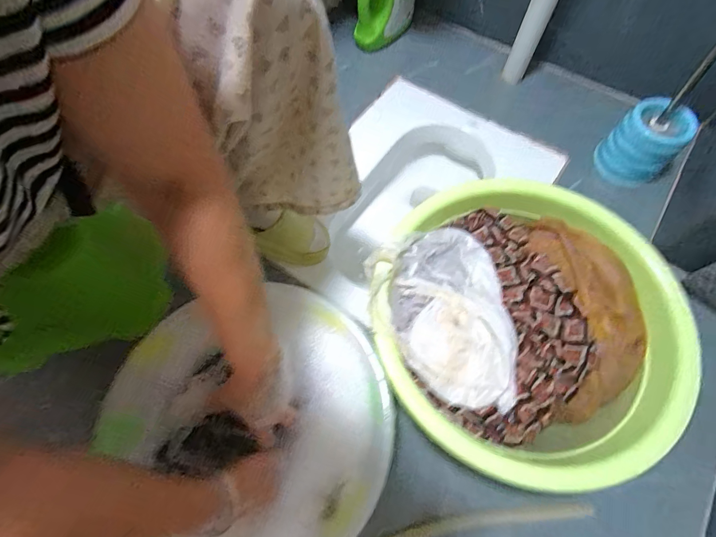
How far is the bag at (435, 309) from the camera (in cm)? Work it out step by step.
Edges: (408, 236), (506, 413)
True size ~ 27.2 cm
Size in the image = sqrt((506 - 408)**2 + (413 - 236)**2) = 202 px
Focal length ~ 350 px
Distance from the camera = focal length * true size / size in the image = 350 * 27.2 / 202 = 47.1 cm
